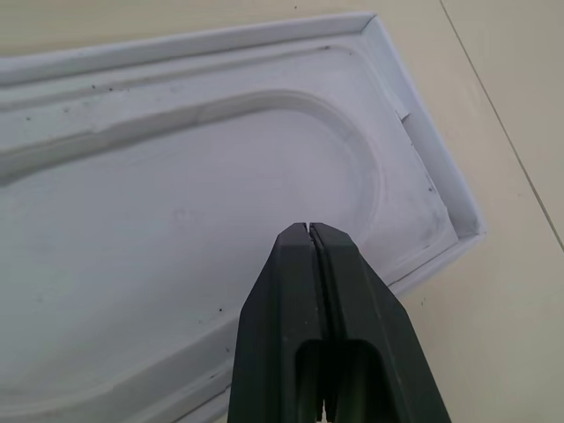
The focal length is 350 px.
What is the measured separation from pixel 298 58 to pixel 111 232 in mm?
86

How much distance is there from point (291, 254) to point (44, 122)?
2.70 inches

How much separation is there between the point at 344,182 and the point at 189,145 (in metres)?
0.053

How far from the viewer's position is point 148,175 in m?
0.095

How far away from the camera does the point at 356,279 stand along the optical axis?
0.068m

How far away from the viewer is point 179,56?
10.4cm

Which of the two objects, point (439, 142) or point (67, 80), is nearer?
point (67, 80)

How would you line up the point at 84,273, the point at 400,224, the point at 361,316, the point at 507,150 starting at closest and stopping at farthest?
the point at 361,316 < the point at 84,273 < the point at 400,224 < the point at 507,150

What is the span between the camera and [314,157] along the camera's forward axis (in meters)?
0.119

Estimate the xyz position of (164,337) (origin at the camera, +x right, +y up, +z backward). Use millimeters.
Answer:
(-28, -31, -85)

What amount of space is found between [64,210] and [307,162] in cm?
7.2

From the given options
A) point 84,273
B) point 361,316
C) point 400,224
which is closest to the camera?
point 361,316

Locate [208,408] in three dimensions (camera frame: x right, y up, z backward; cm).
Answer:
(-1.6, -4.7, -8.2)

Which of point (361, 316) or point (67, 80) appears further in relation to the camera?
point (67, 80)

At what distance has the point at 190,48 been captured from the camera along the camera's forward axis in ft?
0.346

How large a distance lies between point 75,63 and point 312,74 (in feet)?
0.245

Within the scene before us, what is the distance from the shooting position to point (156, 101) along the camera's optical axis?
0.096 meters

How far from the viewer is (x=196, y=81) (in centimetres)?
10.4

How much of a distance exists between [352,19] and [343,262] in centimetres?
10.9

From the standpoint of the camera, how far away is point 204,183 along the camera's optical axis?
0.332 ft

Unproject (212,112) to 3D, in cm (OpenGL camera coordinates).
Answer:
(-2.0, 3.0, -10.6)

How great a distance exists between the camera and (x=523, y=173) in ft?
0.631

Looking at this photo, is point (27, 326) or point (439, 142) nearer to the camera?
point (27, 326)
